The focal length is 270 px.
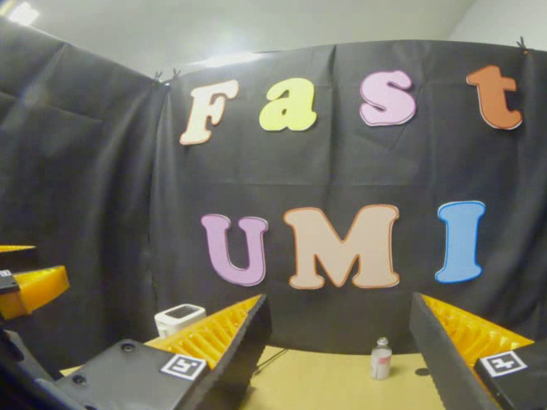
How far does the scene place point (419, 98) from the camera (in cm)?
69.0

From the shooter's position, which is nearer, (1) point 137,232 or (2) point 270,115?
(2) point 270,115

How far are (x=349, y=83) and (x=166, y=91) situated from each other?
2.969 feet

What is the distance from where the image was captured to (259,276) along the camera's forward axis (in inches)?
35.29

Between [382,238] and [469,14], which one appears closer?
[382,238]

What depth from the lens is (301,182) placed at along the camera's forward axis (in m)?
0.846

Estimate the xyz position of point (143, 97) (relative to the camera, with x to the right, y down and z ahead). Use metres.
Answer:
(-0.642, -0.532, 1.054)

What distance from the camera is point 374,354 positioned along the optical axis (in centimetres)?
62.7

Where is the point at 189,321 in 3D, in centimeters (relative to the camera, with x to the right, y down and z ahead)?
(-32.7, 47.3, 86.0)

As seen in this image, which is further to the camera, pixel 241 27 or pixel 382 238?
pixel 241 27

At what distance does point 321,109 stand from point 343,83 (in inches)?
5.28

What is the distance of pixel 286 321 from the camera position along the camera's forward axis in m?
0.888

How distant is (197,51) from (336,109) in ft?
5.348

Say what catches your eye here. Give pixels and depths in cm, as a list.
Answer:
- small bottle (380, 358): 60.5 cm

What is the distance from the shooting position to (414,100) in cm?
69.9

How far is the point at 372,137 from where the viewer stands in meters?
0.755

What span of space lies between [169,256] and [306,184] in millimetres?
672

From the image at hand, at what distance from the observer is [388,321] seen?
747 millimetres
